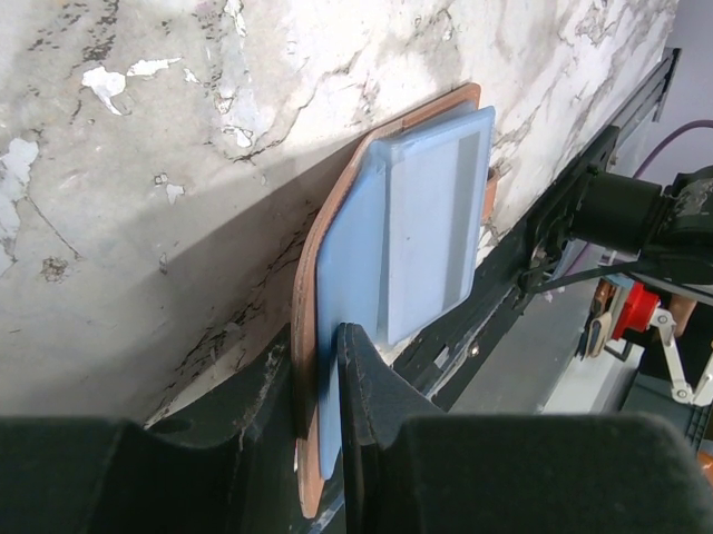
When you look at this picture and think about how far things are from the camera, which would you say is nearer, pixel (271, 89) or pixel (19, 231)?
pixel (19, 231)
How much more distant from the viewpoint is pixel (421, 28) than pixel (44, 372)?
6.6 cm
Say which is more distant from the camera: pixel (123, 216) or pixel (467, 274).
pixel (467, 274)
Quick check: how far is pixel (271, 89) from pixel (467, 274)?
13.4 cm
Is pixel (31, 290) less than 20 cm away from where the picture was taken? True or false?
true
